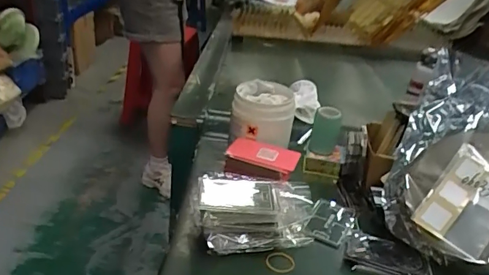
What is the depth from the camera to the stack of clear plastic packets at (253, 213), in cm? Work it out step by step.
Opposite edges: (194, 209), (312, 209)
Real size across the line of sight ≈ 14.2 cm
Apparent size = 312 - 194 = 118 px
Focal length ≈ 450 px
Depth = focal length * real size / apparent size = 450 * 14.2 / 118 = 54.2 cm
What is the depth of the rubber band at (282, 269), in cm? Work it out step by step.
Opposite edges: (264, 262), (295, 262)
Real size across the line of sight ≈ 3.5 cm
Apparent size = 295 - 264 = 31 px
Depth = focal length * real size / apparent size = 450 * 3.5 / 31 = 50.8 cm
